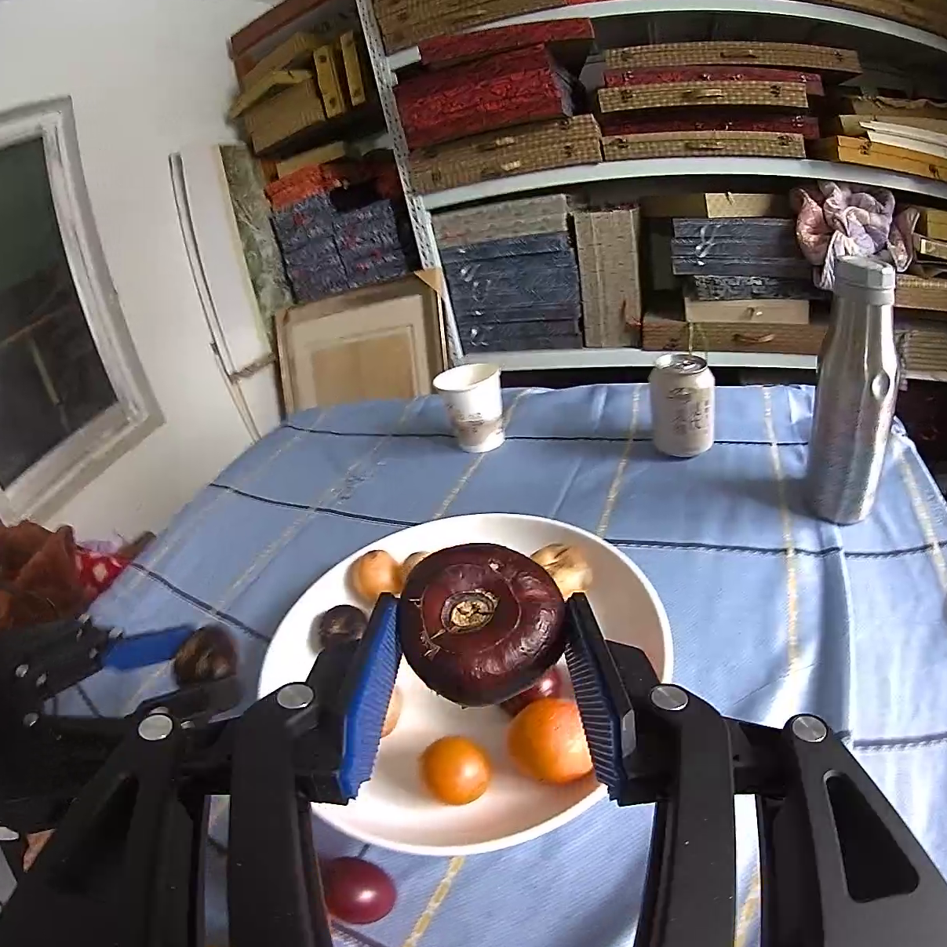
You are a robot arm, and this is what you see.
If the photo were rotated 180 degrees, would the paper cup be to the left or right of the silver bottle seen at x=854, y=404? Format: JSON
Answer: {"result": "right"}
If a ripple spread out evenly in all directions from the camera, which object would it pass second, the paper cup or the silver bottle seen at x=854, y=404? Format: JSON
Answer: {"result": "the paper cup"}
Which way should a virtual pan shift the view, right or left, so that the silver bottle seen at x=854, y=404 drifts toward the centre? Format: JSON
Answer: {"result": "right"}
